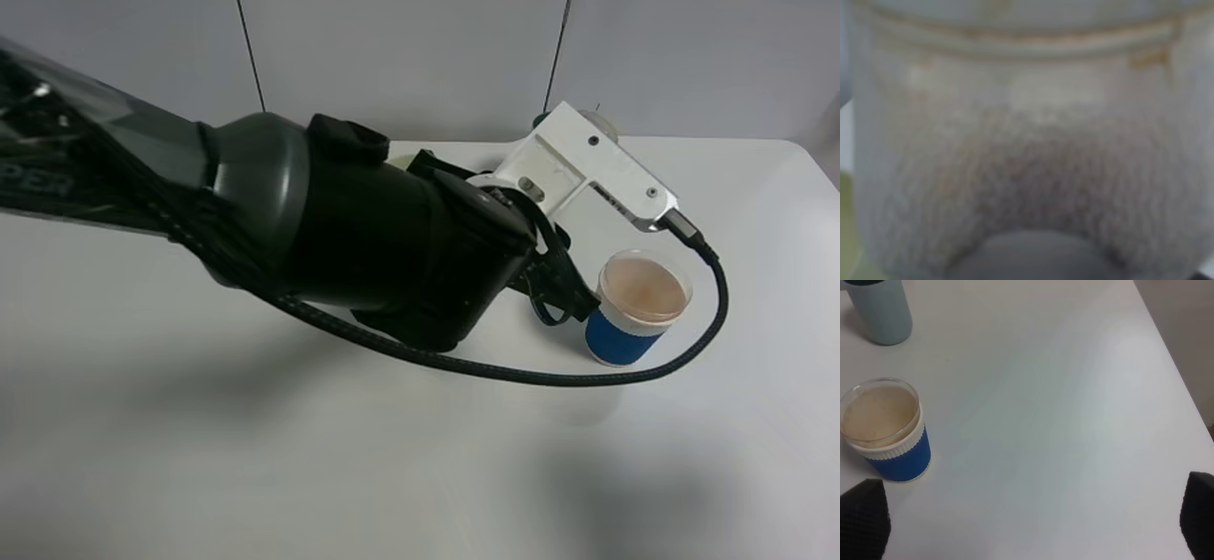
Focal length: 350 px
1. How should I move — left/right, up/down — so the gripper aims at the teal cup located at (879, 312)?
Left 179 millimeters / up 25 millimeters
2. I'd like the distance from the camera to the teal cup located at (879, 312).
455 millimeters
